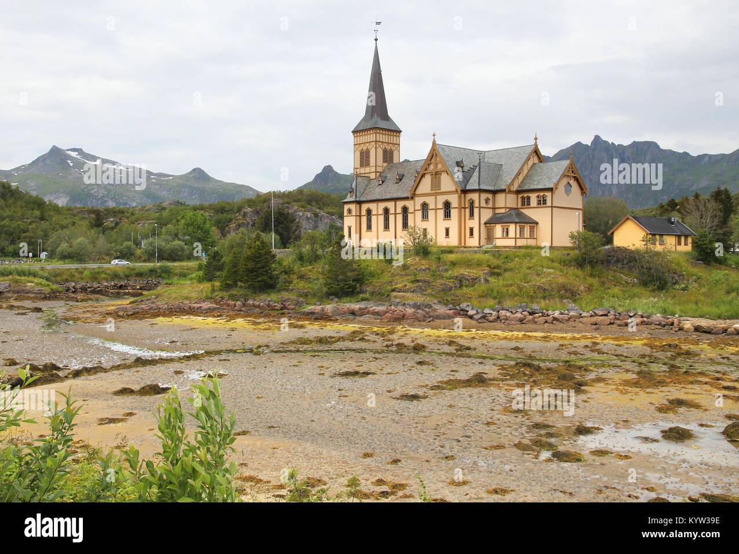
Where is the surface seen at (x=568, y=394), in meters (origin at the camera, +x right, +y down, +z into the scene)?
(6.99, 4.14, 19.45)

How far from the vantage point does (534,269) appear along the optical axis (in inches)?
1854

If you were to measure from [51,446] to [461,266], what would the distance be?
4618 cm

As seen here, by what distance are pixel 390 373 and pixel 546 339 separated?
1226cm

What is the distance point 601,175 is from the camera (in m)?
57.0

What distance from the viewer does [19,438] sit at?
13760mm

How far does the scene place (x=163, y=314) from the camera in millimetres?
46802

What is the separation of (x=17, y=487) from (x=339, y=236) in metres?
61.0

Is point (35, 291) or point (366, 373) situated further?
point (35, 291)

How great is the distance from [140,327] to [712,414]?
35.3 metres

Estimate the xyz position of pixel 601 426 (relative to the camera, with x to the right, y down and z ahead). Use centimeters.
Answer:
(657, 424, 1564)

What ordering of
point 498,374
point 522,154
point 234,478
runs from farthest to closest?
point 522,154 → point 498,374 → point 234,478

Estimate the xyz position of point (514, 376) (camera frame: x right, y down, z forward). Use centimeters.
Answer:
(596, 407, 2269)

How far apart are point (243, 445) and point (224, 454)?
9581 millimetres

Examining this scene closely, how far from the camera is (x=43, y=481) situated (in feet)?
16.1

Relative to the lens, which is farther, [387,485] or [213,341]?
[213,341]

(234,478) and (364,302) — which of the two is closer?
(234,478)

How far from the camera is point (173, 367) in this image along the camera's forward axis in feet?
83.6

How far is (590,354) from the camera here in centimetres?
2703

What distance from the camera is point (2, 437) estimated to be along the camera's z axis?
13590mm

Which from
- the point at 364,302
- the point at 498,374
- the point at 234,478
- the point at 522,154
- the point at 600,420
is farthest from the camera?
the point at 522,154

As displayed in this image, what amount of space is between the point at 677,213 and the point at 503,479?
69.6m

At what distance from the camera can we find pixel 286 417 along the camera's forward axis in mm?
17044
